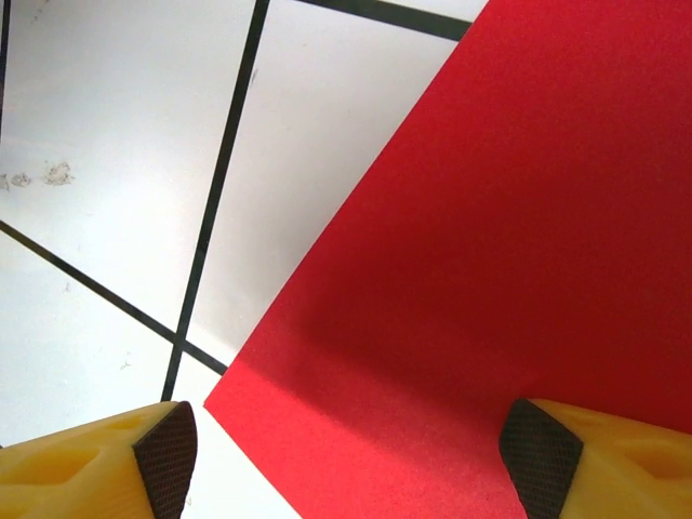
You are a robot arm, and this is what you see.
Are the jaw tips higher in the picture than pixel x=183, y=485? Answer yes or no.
Yes.
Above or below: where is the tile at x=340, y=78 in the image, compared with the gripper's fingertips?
In the image, the tile at x=340, y=78 is above the gripper's fingertips.
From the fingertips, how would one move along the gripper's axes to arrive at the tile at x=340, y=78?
0.003 m left, 0.067 m up and 0.037 m forward from the fingertips.
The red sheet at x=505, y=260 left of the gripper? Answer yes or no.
no
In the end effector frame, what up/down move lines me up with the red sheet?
I'd say 0.034 m up.
